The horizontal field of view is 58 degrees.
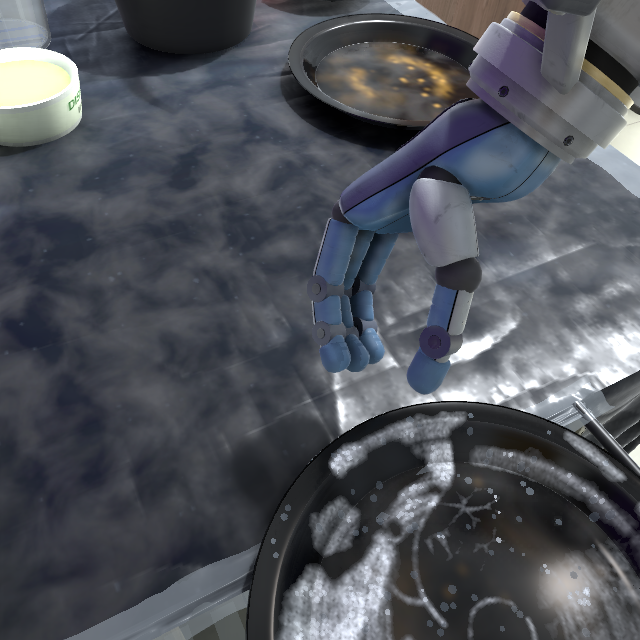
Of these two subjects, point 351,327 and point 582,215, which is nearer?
point 351,327

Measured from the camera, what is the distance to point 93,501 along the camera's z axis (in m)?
0.310

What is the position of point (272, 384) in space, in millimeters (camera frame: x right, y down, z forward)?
(-30, 41, 365)

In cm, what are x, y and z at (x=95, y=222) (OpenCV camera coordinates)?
(-17.5, -7.6, 44.8)

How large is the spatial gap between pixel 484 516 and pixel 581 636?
6.9 cm

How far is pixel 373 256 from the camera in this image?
29.5cm

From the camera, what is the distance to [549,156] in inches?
9.03

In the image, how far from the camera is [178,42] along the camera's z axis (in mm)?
611

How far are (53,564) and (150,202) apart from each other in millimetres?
282

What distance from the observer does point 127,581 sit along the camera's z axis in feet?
0.939

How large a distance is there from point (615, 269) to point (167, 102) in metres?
0.434

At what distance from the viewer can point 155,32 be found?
1.984 ft

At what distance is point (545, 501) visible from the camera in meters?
0.324

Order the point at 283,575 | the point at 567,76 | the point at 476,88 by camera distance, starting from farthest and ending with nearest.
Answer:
the point at 283,575 > the point at 476,88 > the point at 567,76

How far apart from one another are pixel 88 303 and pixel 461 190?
27.6cm

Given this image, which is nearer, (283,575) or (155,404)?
(283,575)

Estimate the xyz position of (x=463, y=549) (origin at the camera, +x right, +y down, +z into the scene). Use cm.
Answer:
(7.6, 12.1, 30.4)

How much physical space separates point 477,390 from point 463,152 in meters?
0.192

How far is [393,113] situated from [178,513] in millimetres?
433

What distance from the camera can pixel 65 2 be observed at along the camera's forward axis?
68.5 centimetres

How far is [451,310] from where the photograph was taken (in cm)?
23.5

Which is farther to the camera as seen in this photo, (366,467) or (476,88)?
(366,467)

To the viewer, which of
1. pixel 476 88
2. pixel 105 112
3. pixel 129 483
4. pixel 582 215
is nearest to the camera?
pixel 476 88
